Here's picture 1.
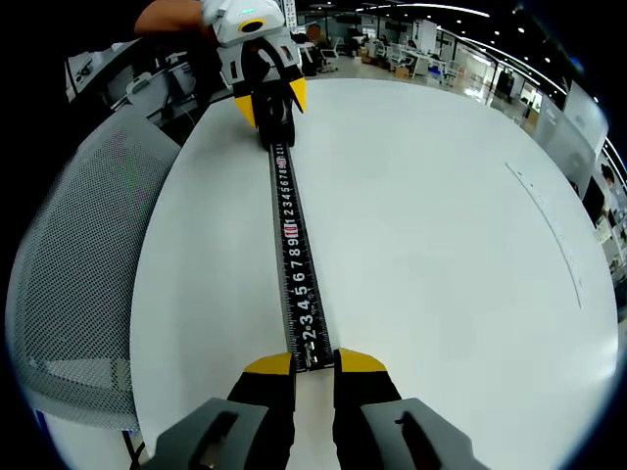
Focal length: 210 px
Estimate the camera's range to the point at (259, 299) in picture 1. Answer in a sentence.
The distance from the camera to the point at (259, 299) in picture 1 is 14.3 centimeters.
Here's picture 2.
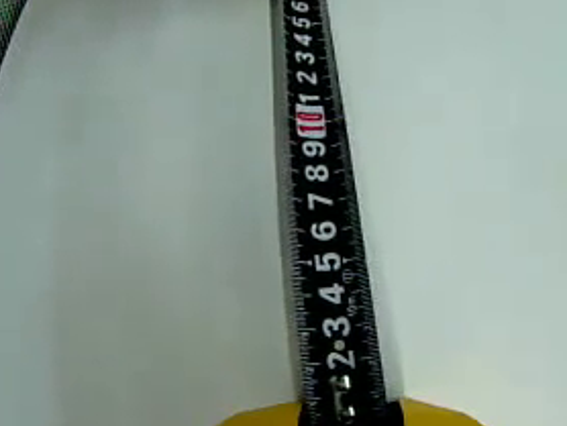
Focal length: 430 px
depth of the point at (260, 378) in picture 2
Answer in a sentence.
The distance from the camera to the point at (260, 378) in picture 2 is 13.4 centimeters.
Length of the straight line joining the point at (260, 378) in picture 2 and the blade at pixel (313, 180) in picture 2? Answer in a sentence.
Taking depth into account, the point at (260, 378) in picture 2 and the blade at pixel (313, 180) in picture 2 are 6.6 centimeters apart.
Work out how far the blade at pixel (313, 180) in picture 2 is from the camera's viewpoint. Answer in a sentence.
The blade at pixel (313, 180) in picture 2 appears at a camera distance of 13.6 centimeters.
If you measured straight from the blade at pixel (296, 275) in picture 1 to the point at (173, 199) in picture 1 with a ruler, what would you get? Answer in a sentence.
The Euclidean distance from the blade at pixel (296, 275) in picture 1 to the point at (173, 199) in picture 1 measures 18.9 centimeters.
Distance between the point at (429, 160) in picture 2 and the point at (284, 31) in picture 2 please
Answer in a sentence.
Measured point to point, the point at (429, 160) in picture 2 and the point at (284, 31) in picture 2 are 7.6 centimeters apart.
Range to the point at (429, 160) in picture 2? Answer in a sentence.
Along the camera's viewing axis, the point at (429, 160) in picture 2 is 14.5 centimeters out.
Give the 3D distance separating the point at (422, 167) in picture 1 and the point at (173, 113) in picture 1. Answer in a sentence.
Measured point to point, the point at (422, 167) in picture 1 and the point at (173, 113) in picture 1 are 131.4 centimeters apart.
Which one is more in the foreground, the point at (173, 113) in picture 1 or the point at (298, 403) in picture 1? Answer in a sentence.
Of the point at (173, 113) in picture 1 and the point at (298, 403) in picture 1, the one in front from the camera's view is the point at (298, 403) in picture 1.
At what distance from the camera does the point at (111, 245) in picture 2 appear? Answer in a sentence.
The estimated depth of the point at (111, 245) in picture 2 from the camera is 15.6 centimeters.
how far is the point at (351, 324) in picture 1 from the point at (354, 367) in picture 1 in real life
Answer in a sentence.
The estimated distance from the point at (351, 324) in picture 1 to the point at (354, 367) in picture 1 is 5.3 centimeters.
